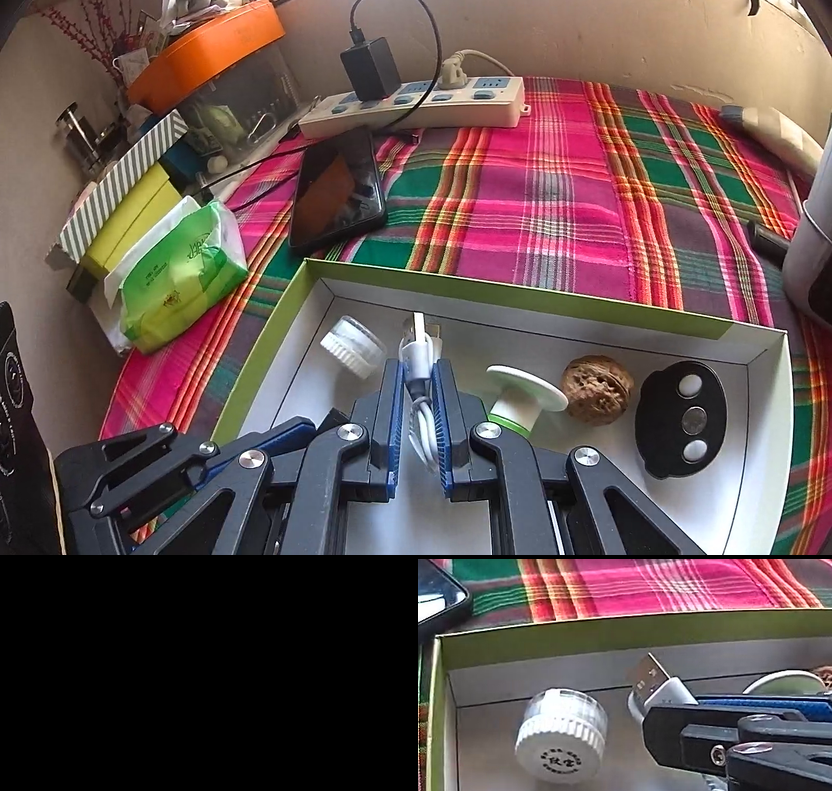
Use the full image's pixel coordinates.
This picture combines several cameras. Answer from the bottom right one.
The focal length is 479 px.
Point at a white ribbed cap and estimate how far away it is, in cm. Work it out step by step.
Position in the image: (561, 724)
Opposite edges: (549, 783), (575, 690)
Size in pixels = sqrt((575 - 549)^2 + (783 - 690)^2) = 97 px
Actual size: about 3.0 cm
Distance = focal length * actual size / size in pixels = 479 * 3.0 / 97 = 14.8 cm
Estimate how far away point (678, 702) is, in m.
0.145
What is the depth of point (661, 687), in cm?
14.9
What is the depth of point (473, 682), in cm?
16.1
